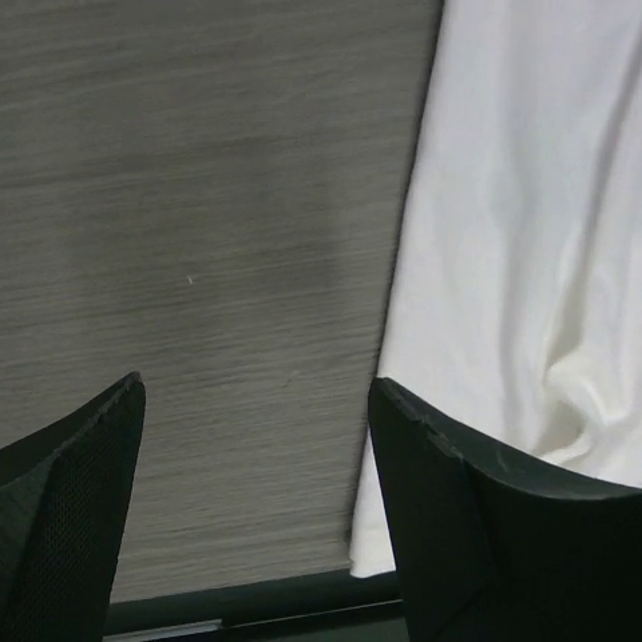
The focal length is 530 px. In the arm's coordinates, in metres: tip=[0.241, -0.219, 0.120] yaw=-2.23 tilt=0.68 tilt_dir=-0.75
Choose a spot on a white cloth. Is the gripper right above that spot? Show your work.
White cloth: pixel (543, 317)
Where the gripper would land: (246, 316)
Error right in the picture ≈ 0.149 m
Error up in the picture ≈ -0.001 m
Picture right, in the arm's axes = (cos(yaw), sin(yaw)) = (cos(-2.23), sin(-2.23)) = (-0.612, -0.790)
Picture up, in the arm's axes = (-sin(yaw), cos(yaw)) = (0.790, -0.612)
Move = error right × picture right + error up × picture up = 0.149 × (-0.612, -0.790) + (-0.001) × (0.790, -0.612) = (-0.092, -0.117) m
Goal = tip + move = (0.241, -0.219) + (-0.092, -0.117) = (0.149, -0.336) m
Distance to move = √((-0.092)² + (-0.117)²) = 0.149 m
Lined up (within 0.02 m)? 0.149 ≥ 0.02, so no
